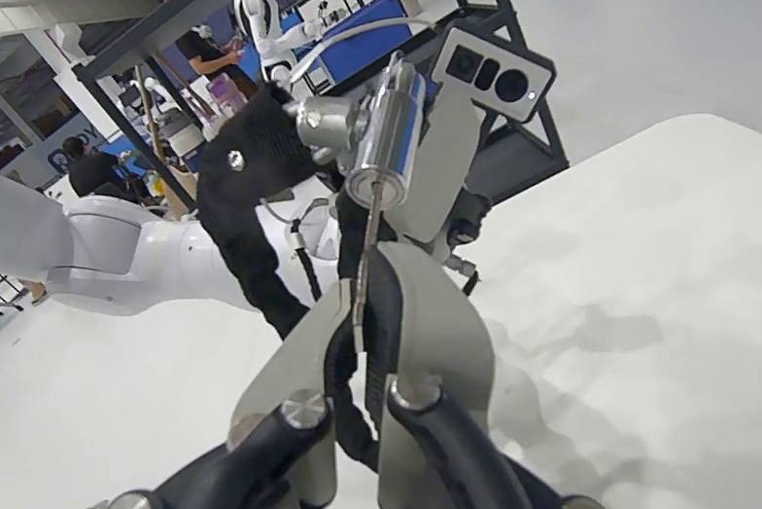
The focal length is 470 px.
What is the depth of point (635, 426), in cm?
33.2
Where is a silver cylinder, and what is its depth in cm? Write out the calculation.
Location: (387, 146)
Opposite edges: (366, 126), (418, 141)
Apparent size = √((418 − 366)² + (141 − 126)²) = 54 px
Real size ≈ 1.5 cm
Distance = focal length × real size ÷ apparent size = 470 × 1.5 ÷ 54 = 13.1 cm
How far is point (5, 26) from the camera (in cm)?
517.7
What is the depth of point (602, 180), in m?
0.568
